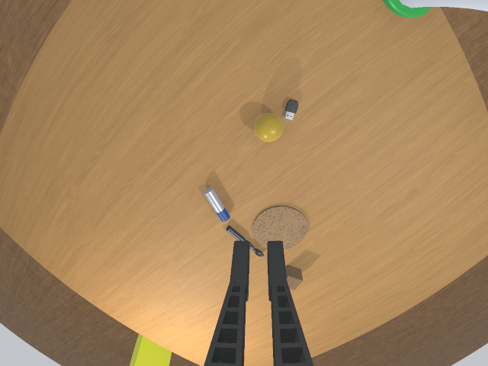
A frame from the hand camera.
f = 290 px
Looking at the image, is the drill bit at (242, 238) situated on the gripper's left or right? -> Left
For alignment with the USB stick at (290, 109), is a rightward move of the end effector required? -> Yes
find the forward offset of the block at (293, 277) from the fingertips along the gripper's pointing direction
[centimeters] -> 28.8 centimeters
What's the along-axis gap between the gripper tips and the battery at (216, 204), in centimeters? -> 29.7 centimeters
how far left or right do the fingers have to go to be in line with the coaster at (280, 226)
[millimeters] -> Right by 39 millimeters
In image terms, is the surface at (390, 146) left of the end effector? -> No
